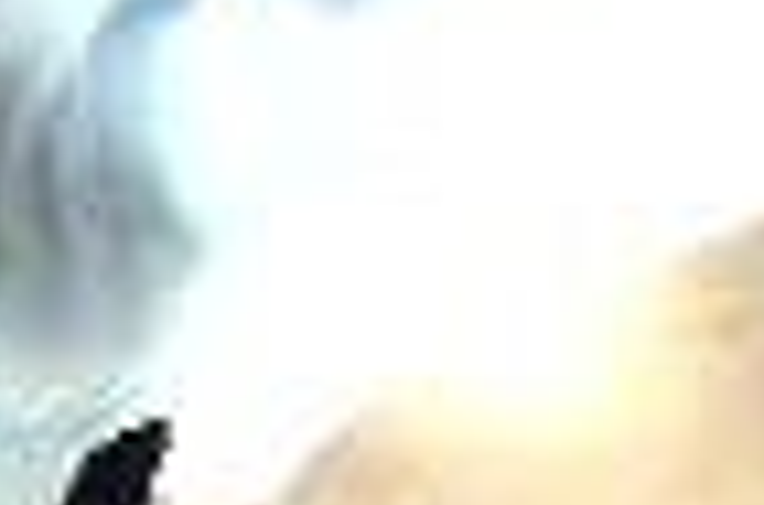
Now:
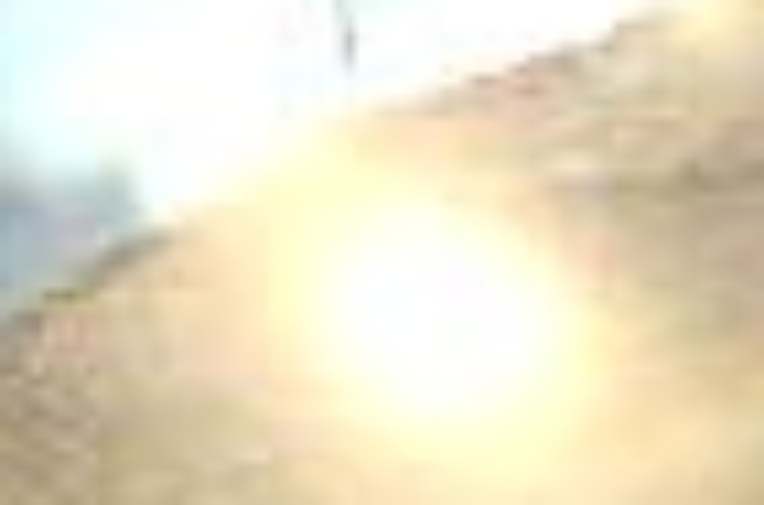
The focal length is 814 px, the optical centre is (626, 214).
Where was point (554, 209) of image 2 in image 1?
[669, 324]
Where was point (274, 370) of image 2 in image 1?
[453, 434]
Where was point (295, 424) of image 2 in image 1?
[460, 471]
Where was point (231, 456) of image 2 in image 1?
[411, 492]
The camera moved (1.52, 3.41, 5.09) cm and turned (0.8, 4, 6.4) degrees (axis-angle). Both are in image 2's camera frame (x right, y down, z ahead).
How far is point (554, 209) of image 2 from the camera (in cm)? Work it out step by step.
Same point in image 1: (669, 324)
Lens distortion: small
Without the rotation = (669, 324) rotated by (-0.8, -4, -6.4) degrees = (625, 333)
Shift in y = 333 - 209 = 124 px
Pixels from centre = 333 - 214 = 119 px
Depth = (focal length × move down - pixels from centre × move ahead) / shift = (814 × 3.41 - 119 × 5.09) / 124 = (2775.74 - 605.71) / 124 = 2170.03 / 124 = 17.5 cm
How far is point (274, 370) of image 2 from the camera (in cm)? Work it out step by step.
Same point in image 1: (453, 434)
Lens distortion: too large to triangulate
Depth by eye ≈ 14.5 cm
